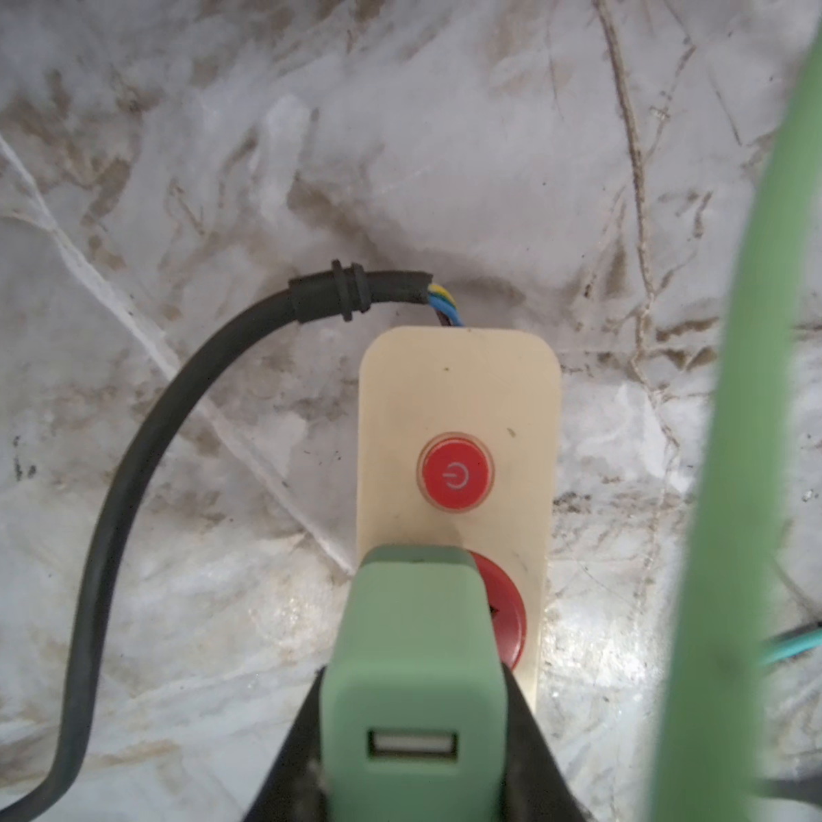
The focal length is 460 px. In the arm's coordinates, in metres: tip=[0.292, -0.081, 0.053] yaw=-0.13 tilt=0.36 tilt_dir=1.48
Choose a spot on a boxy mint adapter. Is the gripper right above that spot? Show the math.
Boxy mint adapter: at (416, 641)
Spot straight below the gripper: (415, 688)
Error right in the picture ≈ 0.000 m
Error up in the picture ≈ 0.022 m
Picture right, in the arm's axes = (cos(yaw), sin(yaw)) = (cos(-0.13), sin(-0.13)) = (0.992, -0.130)
Picture up, in the arm's axes = (-sin(yaw), cos(yaw)) = (0.130, 0.992)
Move = error right × picture right + error up × picture up = 0.000 × (0.992, -0.130) + 0.022 × (0.130, 0.992) = (0.003, 0.022) m
Goal = tip + move = (0.292, -0.081) + (0.003, 0.022) = (0.295, -0.059) m
Distance to move = √(0.003² + 0.022²) = 0.022 m
Lined up (within 0.02 m)? 0.022 ≥ 0.02, so no
